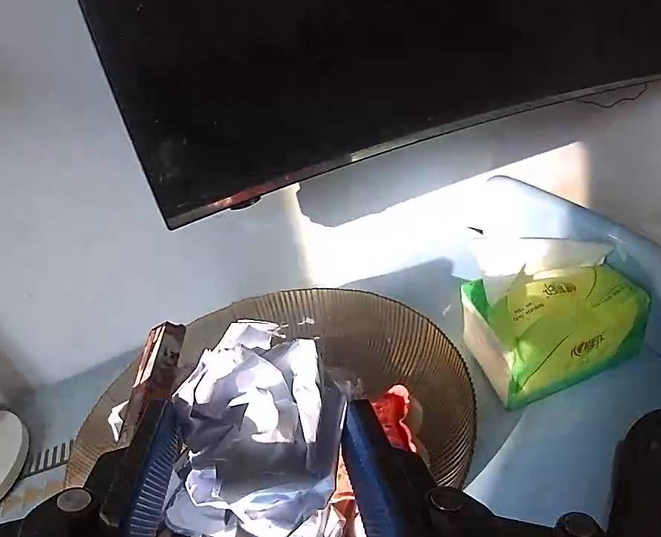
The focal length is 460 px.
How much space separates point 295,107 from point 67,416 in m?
0.40

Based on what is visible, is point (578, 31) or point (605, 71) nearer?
point (578, 31)

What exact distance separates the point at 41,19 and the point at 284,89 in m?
0.24

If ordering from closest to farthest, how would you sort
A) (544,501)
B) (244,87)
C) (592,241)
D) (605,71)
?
1. (544,501)
2. (244,87)
3. (592,241)
4. (605,71)

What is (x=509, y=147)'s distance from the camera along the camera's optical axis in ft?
1.93

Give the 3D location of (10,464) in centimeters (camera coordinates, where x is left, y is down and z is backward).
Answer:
(31.8, 19.9, -34.8)

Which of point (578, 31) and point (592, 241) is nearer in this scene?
point (592, 241)

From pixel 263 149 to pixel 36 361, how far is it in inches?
14.11

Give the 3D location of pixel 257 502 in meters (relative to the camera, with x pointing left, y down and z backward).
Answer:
(0.017, 0.060, -0.106)

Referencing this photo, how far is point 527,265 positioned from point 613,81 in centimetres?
34.8

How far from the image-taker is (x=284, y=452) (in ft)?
0.36

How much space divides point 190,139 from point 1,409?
41.8 centimetres

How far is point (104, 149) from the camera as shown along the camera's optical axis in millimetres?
391

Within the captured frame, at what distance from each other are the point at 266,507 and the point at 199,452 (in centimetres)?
2.3

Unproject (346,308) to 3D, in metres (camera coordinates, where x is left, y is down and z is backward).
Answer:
(-0.014, 0.034, -0.385)

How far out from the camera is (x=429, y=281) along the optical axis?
529 mm

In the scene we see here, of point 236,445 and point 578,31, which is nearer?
point 236,445

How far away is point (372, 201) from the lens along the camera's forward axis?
0.54m

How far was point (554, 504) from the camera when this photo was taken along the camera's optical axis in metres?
0.25

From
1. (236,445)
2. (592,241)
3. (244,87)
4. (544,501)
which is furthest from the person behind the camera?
(592,241)

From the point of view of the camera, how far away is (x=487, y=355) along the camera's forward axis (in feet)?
1.15

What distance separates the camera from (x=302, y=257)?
1.729 ft

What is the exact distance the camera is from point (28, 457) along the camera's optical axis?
369mm
